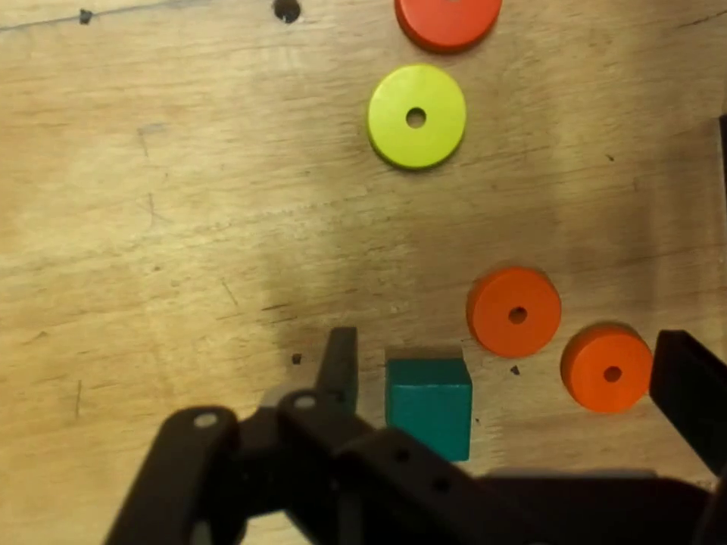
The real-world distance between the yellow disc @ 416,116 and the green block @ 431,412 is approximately 11.0 cm.
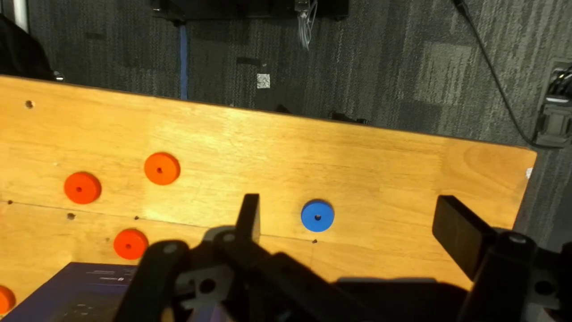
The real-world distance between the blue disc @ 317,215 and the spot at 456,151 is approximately 17.0 cm.
